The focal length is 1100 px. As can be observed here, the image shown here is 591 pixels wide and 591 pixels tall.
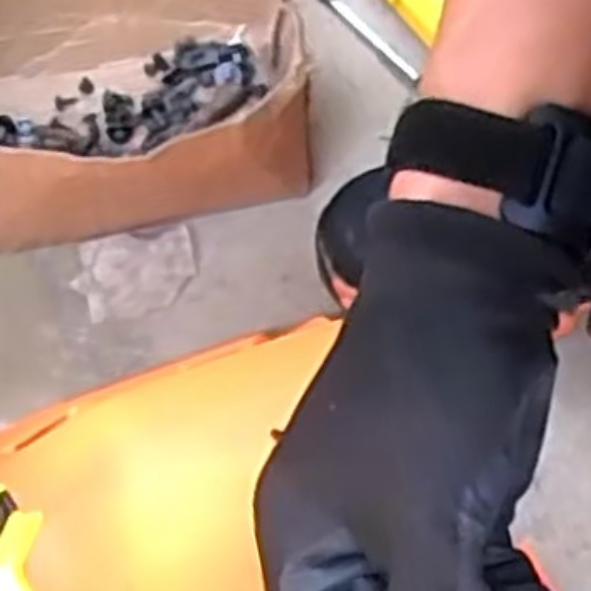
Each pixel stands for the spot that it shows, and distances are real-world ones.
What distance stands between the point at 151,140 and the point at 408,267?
0.360 meters

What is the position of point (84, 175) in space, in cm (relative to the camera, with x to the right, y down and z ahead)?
(-9.6, -5.5, 50.4)

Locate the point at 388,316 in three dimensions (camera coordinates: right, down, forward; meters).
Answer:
(0.025, 0.005, 0.295)

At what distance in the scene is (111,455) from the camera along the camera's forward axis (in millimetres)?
474

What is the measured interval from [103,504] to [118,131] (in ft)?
0.799

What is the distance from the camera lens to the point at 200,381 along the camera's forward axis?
0.504m

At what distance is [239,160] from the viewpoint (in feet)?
1.756

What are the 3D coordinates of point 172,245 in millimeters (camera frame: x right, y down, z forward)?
(-66, -27, 591)

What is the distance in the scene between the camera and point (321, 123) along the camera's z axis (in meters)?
0.632

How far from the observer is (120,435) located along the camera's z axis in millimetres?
480

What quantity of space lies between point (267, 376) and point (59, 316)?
0.429 ft

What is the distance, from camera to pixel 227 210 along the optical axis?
23.80 inches

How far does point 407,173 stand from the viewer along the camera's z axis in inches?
12.03

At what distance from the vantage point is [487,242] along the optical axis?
0.292m

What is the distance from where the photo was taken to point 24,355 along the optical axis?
0.557m

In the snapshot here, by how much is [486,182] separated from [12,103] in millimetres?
408

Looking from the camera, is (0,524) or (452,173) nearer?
(452,173)

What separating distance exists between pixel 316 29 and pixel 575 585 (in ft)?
1.206
